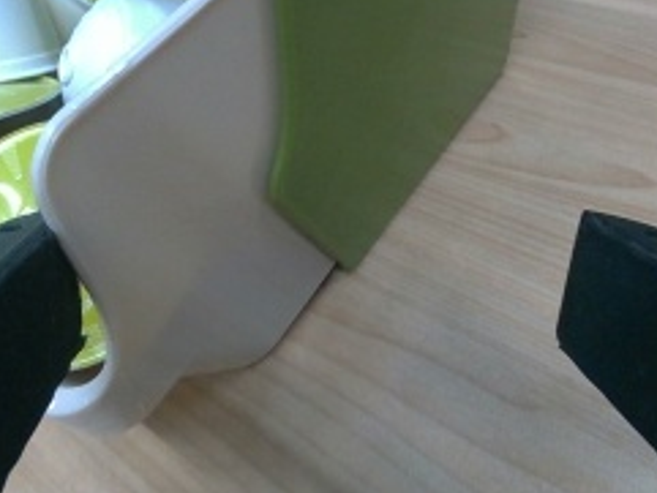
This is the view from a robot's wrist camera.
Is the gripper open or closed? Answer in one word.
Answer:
Open
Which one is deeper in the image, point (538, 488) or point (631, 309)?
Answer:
Point (538, 488) is more distant.
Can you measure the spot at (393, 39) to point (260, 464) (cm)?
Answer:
About 11.5 centimetres.
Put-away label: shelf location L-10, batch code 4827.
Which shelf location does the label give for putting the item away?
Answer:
Shelf location L-10
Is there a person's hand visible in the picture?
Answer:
No, there is no person's hand visible.
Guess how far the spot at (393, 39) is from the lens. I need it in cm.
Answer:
That's 14.6 centimetres.
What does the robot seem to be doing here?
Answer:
It seems to be reaching toward a white and green plastic holder with coffee-capsule-like items on a wooden surface.
